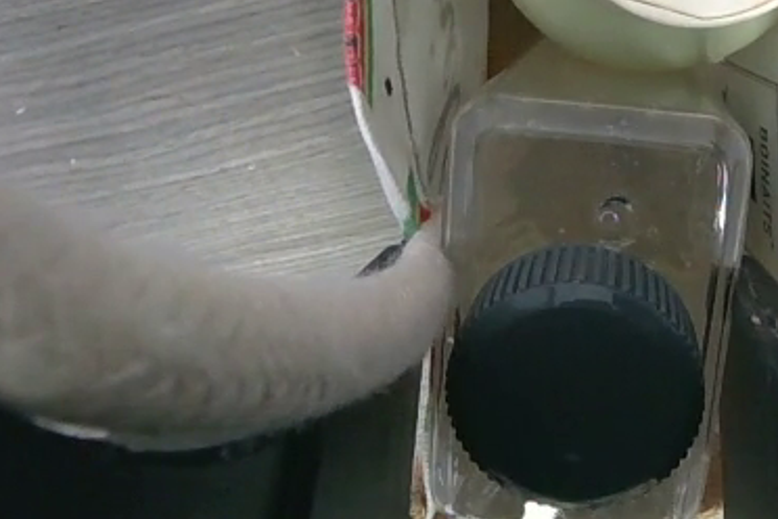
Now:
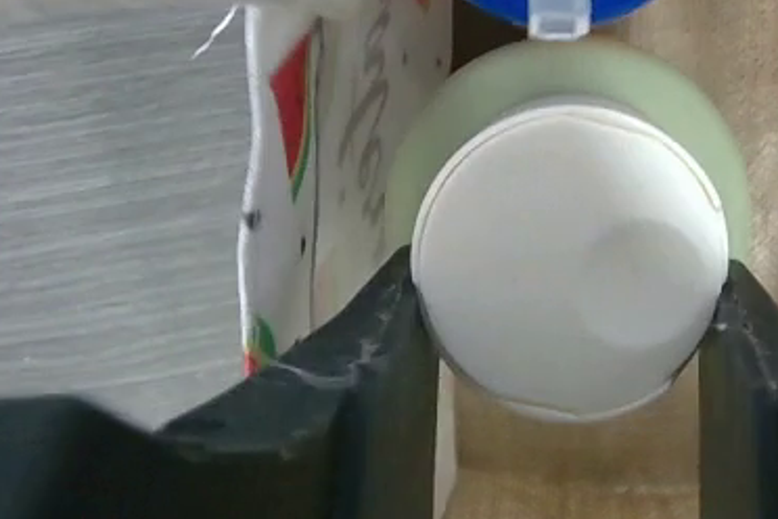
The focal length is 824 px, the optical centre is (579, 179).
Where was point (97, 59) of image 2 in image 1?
out of view
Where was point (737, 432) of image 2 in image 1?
on the gripper
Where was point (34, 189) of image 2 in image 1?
out of view
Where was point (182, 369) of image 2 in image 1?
[230, 162]
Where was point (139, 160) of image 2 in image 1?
out of view
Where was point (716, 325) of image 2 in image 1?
on the gripper
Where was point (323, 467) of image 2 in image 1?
on the gripper
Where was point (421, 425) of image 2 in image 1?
on the gripper
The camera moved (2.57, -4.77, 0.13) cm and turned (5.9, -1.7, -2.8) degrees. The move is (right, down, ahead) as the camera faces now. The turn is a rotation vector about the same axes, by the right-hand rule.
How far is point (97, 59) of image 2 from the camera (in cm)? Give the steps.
Same point in image 1: out of view, so can't triangulate
Depth ≈ 26.1 cm
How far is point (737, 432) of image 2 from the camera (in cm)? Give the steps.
Same point in image 1: it moves with the camera, so can't triangulate
Depth ≈ 9.4 cm
